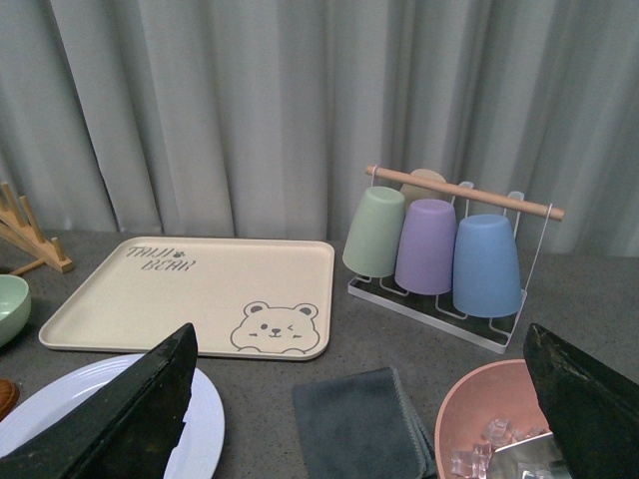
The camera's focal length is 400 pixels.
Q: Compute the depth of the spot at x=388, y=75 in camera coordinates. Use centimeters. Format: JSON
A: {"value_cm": 59}
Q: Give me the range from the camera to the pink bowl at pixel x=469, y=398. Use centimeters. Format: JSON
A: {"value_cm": 35}
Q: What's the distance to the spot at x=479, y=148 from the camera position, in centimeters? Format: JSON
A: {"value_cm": 68}
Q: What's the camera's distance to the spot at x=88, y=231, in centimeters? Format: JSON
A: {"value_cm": 78}
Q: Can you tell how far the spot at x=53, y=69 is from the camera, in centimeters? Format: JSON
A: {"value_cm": 62}
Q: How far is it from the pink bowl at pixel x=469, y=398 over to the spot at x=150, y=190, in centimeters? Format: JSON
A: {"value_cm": 63}
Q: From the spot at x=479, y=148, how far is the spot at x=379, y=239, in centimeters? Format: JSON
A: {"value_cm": 30}
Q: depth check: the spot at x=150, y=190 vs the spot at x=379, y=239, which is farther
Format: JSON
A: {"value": "spot at x=150, y=190"}
